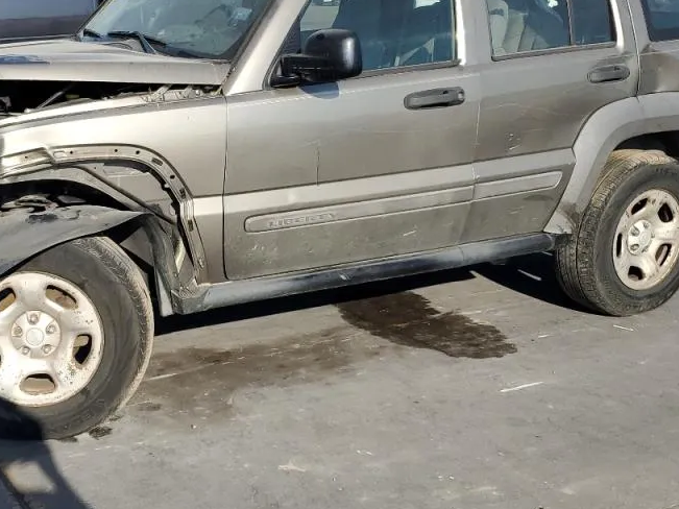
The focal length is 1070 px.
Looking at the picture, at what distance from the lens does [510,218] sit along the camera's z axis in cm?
504

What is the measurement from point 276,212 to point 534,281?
233cm

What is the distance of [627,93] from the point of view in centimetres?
522

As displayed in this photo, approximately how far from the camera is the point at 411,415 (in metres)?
4.34

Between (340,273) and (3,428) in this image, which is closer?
(3,428)

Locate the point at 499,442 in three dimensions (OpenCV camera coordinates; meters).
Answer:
(0.60, 0.71, 4.15)

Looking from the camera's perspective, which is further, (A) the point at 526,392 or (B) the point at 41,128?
(A) the point at 526,392

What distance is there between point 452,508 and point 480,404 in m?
0.90

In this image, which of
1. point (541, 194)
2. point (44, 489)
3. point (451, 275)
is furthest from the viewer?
point (451, 275)

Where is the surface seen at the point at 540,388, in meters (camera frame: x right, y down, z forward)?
(0.85, 0.57, 4.68)

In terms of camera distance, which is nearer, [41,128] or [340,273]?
[41,128]

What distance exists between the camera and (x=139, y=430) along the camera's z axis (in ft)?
13.4

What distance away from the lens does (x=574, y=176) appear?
5.13 meters

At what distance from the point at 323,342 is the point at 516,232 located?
3.42 ft

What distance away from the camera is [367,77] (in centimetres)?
447

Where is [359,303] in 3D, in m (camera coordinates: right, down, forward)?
(0.10, 0.25, 5.64)

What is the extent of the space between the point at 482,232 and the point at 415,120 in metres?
0.71

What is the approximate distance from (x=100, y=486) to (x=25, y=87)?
1.51 m

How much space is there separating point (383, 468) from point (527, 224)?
1699mm

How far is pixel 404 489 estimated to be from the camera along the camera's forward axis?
375 centimetres

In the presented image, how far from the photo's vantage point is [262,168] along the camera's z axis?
4.25m

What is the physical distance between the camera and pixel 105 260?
3.91m

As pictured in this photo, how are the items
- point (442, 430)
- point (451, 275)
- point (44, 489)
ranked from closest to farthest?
point (44, 489), point (442, 430), point (451, 275)
